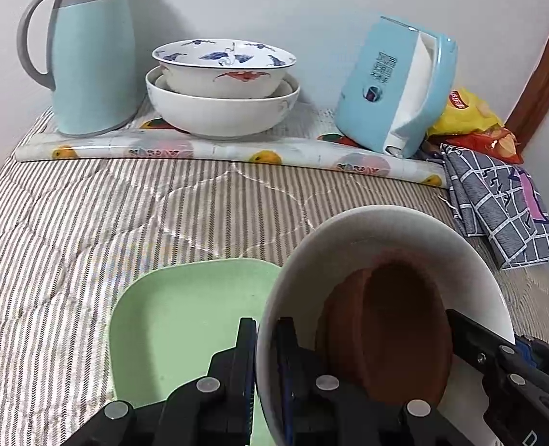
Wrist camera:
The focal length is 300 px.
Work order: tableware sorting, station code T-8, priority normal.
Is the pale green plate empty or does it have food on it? Empty, as far as visible
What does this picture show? A black gripper is at a white bowl with a brown bowl inside it, on a striped quilted cloth with a pale green plate, more bowls and light blue jugs around.
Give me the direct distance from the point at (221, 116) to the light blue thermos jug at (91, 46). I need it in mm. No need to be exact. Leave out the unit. 187
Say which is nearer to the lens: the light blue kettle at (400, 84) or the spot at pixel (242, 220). spot at pixel (242, 220)
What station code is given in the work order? T-8
